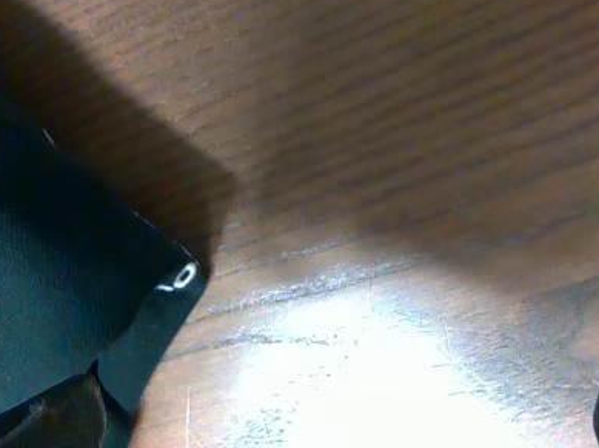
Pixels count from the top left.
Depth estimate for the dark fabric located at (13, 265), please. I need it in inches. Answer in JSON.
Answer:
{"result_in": 4.9}
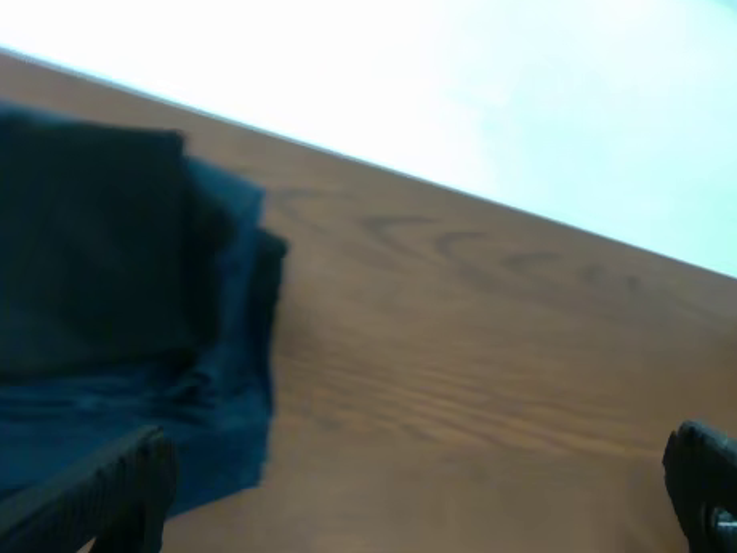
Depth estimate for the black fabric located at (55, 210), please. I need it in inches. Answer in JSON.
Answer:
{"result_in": 12.8}
